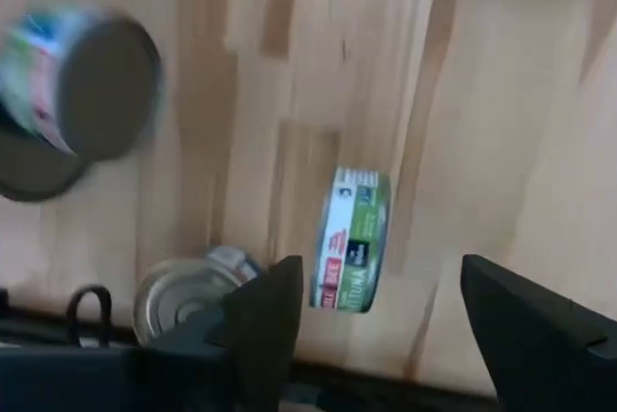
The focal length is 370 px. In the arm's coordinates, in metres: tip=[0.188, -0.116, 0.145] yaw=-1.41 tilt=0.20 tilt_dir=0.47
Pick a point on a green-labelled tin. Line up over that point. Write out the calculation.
Green-labelled tin: at (353, 243)
Going straight down, the gripper lands at: (383, 226)
Offset right in the picture ≈ -0.013 m
Offset up in the picture ≈ -0.008 m
Picture right, in the arm's axes = (cos(yaw), sin(yaw)) = (cos(-1.41), sin(-1.41)) = (0.160, -0.987)
Picture up, in the arm's axes = (-sin(yaw), cos(yaw)) = (0.987, 0.160)
Move = offset right × picture right + offset up × picture up = -0.013 × (0.160, -0.987) + (-0.008) × (0.987, 0.160) = (-0.010, 0.012) m
New position = tip + move = (0.188, -0.116) + (-0.010, 0.012) = (0.178, -0.104) m
Distance to move = √((-0.010)² + 0.012²) = 0.016 m
Lined up before the move (within 0.02 m)? 0.016 < 0.02, so yes
